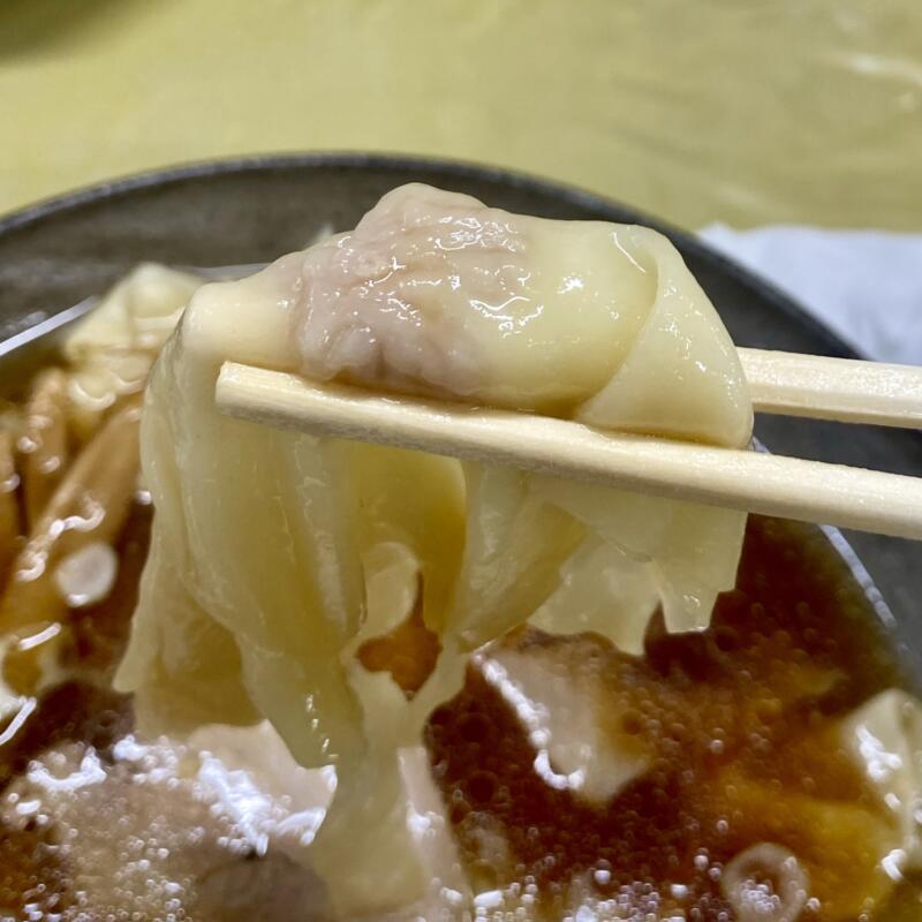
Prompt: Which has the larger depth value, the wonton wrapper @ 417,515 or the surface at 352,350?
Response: The wonton wrapper @ 417,515.

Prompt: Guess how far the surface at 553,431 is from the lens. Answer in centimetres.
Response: Around 16.8 centimetres.

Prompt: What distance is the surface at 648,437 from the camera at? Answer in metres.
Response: Around 0.172 metres.

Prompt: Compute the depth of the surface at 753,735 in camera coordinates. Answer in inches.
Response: Around 9.5 inches.

